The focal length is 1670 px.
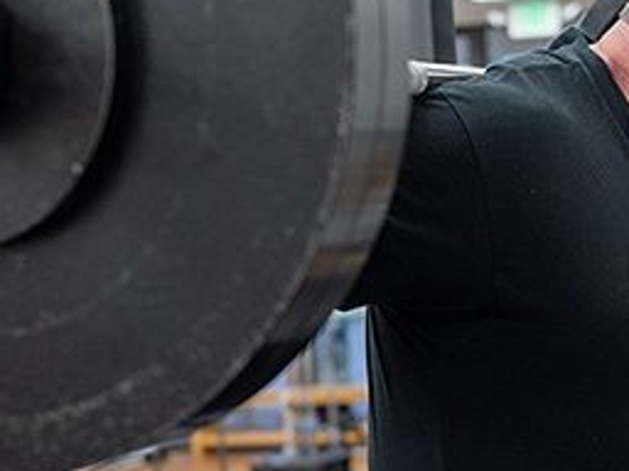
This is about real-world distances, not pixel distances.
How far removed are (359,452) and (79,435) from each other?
8603 mm

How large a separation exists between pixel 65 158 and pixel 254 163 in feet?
0.30

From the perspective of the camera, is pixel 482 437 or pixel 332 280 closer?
pixel 332 280

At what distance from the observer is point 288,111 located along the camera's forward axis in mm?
701

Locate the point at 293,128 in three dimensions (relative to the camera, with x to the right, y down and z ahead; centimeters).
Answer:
(-1, -4, 70)

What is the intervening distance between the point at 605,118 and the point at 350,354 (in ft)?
27.0

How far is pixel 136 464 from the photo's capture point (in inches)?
389

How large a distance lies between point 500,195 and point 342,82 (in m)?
0.36

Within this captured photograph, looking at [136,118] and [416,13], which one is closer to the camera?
[136,118]

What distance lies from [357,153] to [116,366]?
143 mm

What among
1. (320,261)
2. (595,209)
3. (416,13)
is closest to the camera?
(320,261)

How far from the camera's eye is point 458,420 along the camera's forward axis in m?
1.11

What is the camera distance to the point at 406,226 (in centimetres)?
99

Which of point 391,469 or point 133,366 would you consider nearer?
point 133,366

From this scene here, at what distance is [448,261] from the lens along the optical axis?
1.02m

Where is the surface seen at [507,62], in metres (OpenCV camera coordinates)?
(0.14, -0.13, 1.21)

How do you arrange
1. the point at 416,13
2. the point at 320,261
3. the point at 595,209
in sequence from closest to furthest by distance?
1. the point at 320,261
2. the point at 595,209
3. the point at 416,13

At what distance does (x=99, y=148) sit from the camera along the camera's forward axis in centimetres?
75

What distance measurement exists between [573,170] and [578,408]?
6.2 inches

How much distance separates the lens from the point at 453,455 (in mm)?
1117

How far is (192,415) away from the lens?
2.43ft

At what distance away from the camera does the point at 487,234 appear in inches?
40.4

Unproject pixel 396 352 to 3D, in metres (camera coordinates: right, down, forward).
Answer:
(0.06, 0.08, 1.14)
